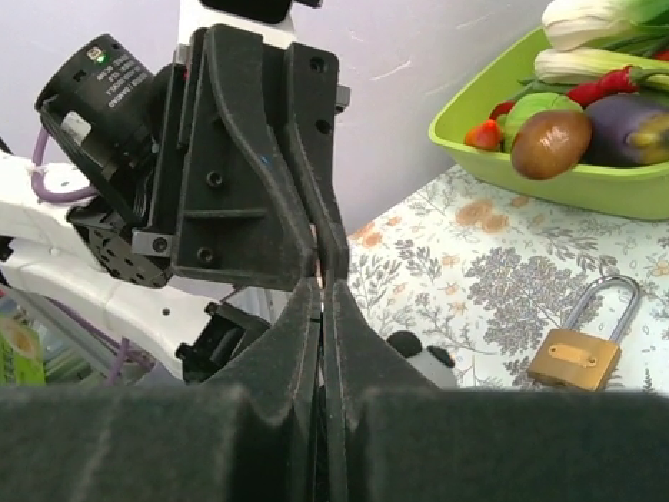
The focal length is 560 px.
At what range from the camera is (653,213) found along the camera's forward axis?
19.28 inches

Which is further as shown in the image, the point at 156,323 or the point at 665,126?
the point at 156,323

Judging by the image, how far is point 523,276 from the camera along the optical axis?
1.793 feet

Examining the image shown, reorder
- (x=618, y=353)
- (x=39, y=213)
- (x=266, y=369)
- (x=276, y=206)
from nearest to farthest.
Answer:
(x=266, y=369) → (x=276, y=206) → (x=39, y=213) → (x=618, y=353)

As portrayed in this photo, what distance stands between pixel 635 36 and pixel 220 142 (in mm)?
544

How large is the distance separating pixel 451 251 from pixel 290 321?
0.540 meters

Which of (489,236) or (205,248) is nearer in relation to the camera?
(205,248)

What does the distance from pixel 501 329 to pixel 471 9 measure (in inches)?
17.32

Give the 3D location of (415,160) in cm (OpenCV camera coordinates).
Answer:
(11.5, -12.9, 80.2)

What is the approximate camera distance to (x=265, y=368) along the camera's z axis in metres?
0.088

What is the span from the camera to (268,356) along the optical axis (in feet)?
0.306

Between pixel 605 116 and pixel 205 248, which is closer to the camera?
pixel 205 248

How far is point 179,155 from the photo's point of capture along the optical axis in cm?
23.1

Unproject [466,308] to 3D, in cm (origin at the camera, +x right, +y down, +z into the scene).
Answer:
(13.0, 5.6, 55.8)

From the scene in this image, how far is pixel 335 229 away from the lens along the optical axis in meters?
0.171

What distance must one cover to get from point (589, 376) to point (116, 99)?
37.0 centimetres

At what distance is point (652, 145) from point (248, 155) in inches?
14.52

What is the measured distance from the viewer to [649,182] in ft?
1.477

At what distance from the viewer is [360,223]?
82.6 cm

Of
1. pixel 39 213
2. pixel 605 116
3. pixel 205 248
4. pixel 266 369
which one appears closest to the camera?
pixel 266 369

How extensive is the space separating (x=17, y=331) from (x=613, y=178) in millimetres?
941

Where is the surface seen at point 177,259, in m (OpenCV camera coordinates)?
(-0.059, 0.003, 0.210)

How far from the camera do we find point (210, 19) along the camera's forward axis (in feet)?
0.773
